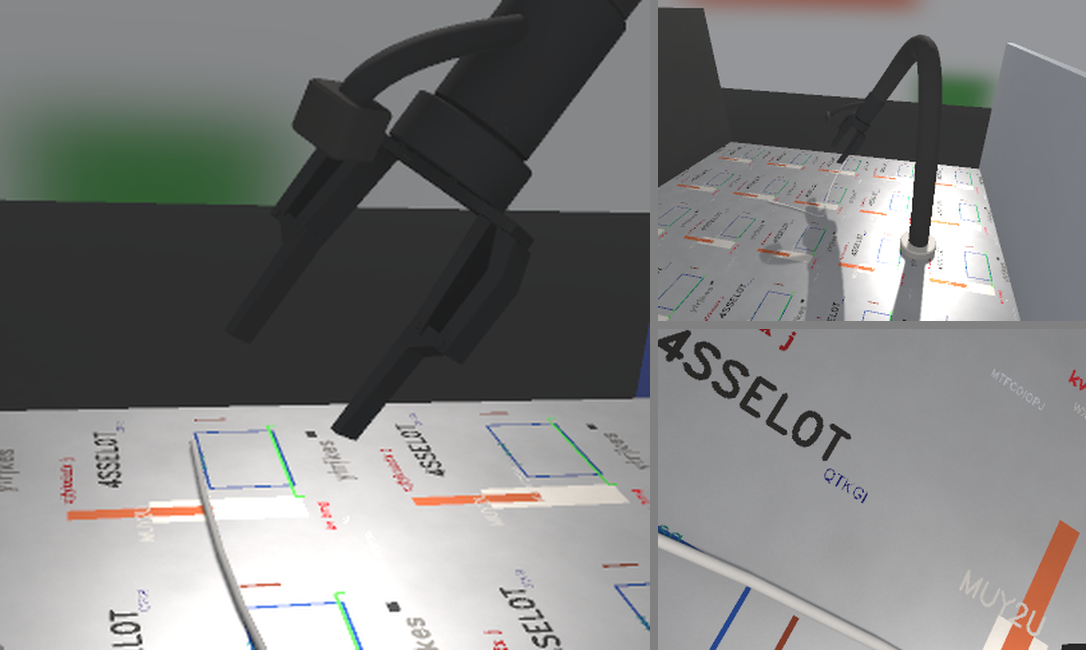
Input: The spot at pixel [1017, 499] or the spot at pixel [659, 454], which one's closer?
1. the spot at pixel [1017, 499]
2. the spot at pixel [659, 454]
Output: 2
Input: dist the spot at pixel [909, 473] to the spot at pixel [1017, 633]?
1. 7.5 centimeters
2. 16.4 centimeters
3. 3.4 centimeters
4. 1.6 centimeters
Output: 1
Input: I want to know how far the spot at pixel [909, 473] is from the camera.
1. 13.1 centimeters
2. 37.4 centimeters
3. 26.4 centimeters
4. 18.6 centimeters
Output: 3
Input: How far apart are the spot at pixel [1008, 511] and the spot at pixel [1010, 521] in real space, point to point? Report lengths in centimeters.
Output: 0.4 centimeters
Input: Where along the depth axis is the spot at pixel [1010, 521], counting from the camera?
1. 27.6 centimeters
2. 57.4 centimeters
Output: 1
